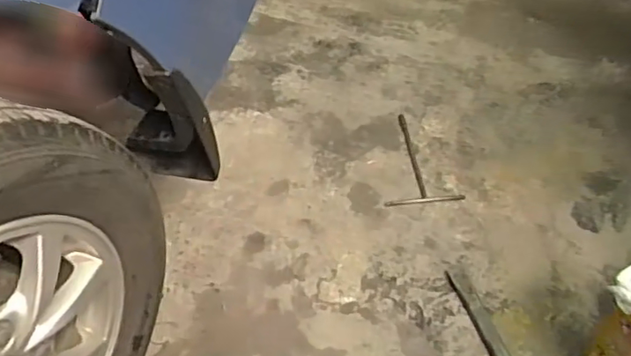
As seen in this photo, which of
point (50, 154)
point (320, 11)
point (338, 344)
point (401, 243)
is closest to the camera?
point (50, 154)

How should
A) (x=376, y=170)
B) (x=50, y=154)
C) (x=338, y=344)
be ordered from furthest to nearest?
(x=376, y=170) → (x=338, y=344) → (x=50, y=154)

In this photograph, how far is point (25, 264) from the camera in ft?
2.19

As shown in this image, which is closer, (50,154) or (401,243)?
(50,154)

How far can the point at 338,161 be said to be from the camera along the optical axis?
136.7 centimetres

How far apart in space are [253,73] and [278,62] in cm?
8.9

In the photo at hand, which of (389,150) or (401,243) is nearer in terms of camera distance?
(401,243)

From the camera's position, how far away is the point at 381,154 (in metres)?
1.37

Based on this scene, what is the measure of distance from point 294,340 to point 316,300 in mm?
92

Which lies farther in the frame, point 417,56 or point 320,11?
point 320,11

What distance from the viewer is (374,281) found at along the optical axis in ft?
3.65

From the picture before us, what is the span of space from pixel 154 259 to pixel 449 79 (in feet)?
3.40

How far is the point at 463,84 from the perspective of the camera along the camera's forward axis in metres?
1.53

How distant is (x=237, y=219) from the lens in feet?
4.10

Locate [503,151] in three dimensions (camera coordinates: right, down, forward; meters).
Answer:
(0.477, -0.068, 1.325)

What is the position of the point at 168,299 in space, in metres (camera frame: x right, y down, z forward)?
(-0.289, 0.241, 1.111)

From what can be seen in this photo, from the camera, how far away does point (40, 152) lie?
0.60 meters

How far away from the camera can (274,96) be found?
1583mm

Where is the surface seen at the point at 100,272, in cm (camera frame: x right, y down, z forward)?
(-30.6, 13.6, 81.3)

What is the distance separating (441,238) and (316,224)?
284mm

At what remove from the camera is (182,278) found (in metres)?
1.15

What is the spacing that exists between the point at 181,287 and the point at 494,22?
132.7 cm

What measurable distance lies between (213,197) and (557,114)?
884mm
